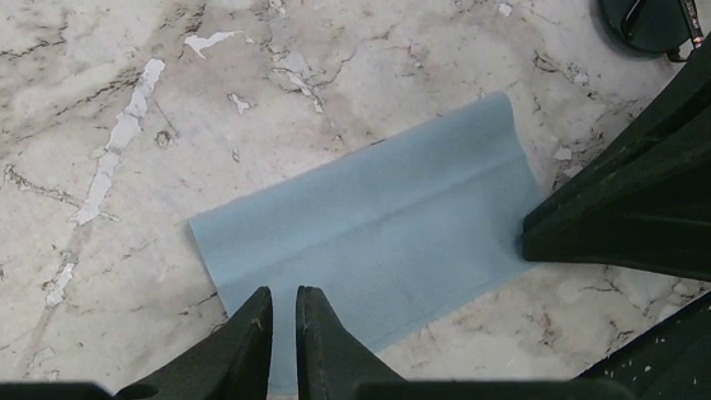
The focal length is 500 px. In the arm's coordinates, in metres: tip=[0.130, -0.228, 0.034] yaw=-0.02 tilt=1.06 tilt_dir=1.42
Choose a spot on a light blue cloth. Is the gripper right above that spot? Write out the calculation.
Light blue cloth: at (404, 229)
Spot straight below the gripper: (271, 301)
Offset right in the image ≈ 0.050 m
Offset up in the image ≈ 0.028 m
Image right, in the arm's axes = (cos(yaw), sin(yaw)) = (cos(-0.02), sin(-0.02)) = (1.000, -0.020)
Image up, in the arm's axes = (-sin(yaw), cos(yaw)) = (0.020, 1.000)
Move = offset right · image right + offset up · image up = 0.050 · (1.000, -0.020) + 0.028 · (0.020, 1.000) = (0.051, 0.027) m
New position = tip + move = (0.130, -0.228) + (0.051, 0.027) = (0.181, -0.201) m
Length of the move = √(0.051² + 0.027²) = 0.058 m
Lined up (within 0.02 m)? 0.058 ≥ 0.02, so no
